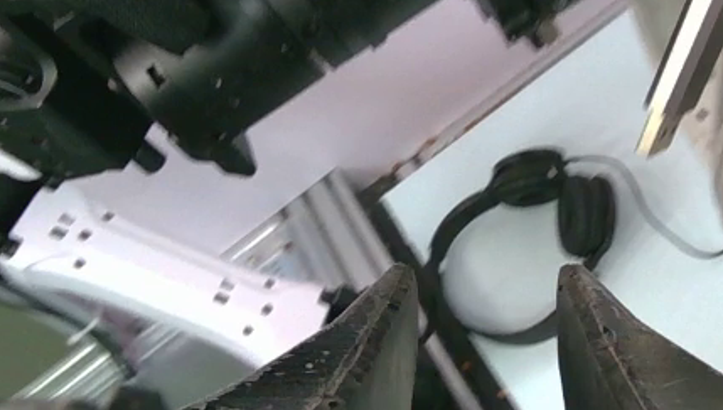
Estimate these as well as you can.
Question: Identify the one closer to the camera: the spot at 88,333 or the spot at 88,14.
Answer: The spot at 88,14.

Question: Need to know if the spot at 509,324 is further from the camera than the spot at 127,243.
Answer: Yes.

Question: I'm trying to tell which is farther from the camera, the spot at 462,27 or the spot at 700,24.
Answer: The spot at 462,27.

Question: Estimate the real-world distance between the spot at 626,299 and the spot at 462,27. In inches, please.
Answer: About 14.0in.

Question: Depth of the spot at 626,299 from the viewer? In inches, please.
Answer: About 21.7in.

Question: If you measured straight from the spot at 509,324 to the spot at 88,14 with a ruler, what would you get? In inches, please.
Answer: About 18.0in.

